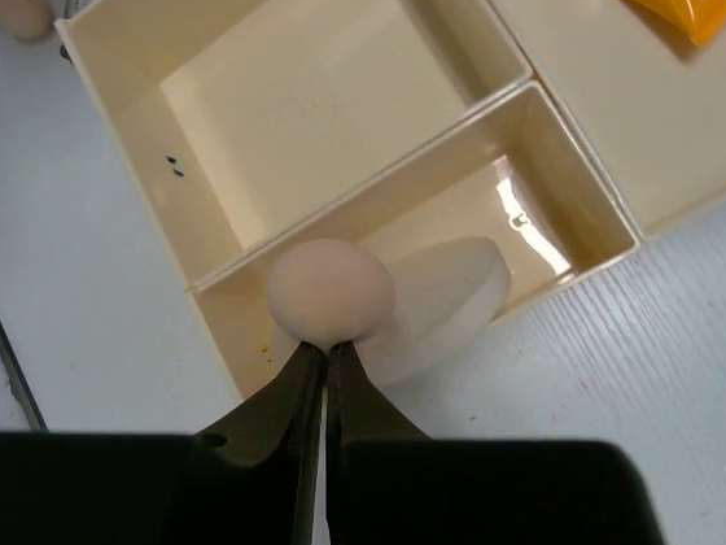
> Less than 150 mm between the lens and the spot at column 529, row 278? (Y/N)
N
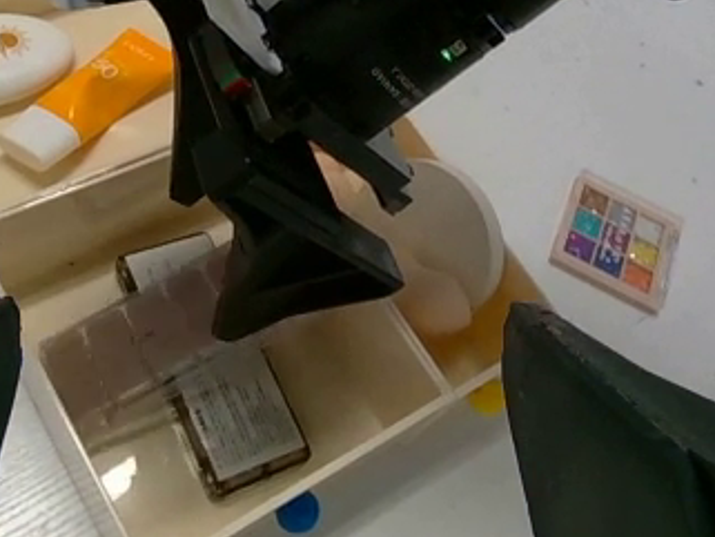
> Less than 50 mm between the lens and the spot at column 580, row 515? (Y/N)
N
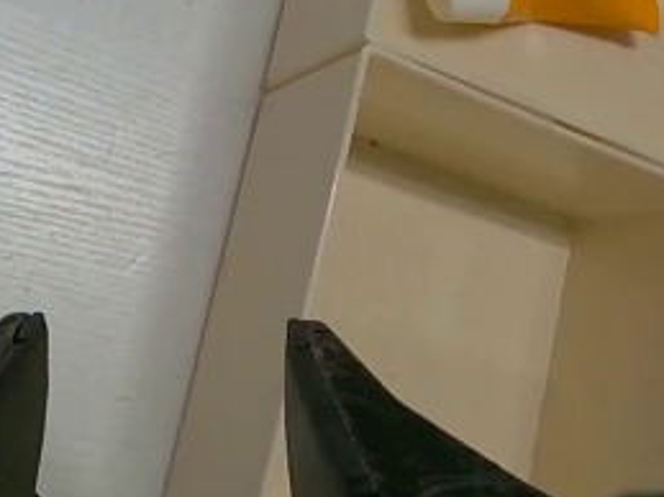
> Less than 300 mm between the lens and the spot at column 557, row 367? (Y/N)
N
